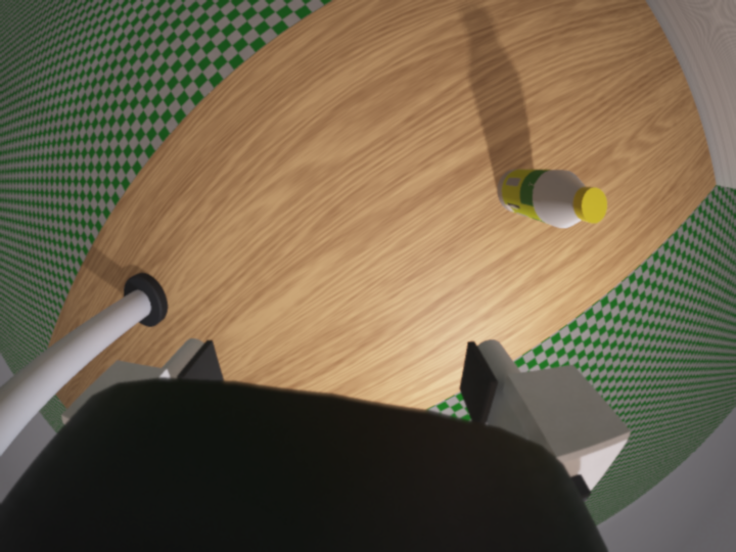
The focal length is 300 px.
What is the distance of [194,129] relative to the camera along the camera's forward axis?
326 mm

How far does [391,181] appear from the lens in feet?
1.138

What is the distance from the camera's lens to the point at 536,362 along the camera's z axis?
1193mm

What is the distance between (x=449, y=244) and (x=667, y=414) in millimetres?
2776

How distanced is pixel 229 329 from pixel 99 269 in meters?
0.293

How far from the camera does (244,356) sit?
0.434 m

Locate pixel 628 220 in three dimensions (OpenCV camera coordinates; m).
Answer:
(0.406, -0.087, 0.344)

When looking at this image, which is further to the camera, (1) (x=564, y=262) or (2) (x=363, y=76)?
(1) (x=564, y=262)

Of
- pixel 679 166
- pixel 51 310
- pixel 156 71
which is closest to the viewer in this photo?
pixel 679 166

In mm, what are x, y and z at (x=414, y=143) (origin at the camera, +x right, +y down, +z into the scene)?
(55, -156, 331)

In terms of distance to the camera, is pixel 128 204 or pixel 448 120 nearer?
pixel 448 120

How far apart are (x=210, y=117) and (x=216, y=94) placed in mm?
32

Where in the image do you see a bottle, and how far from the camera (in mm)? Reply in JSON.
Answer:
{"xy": [551, 196], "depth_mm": 229}

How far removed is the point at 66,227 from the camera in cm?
104.2

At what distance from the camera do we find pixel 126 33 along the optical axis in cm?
73.7

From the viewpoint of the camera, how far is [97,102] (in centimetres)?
84.3

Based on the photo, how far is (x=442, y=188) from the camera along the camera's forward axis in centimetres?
34.7

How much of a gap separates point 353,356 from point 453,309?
0.515 ft
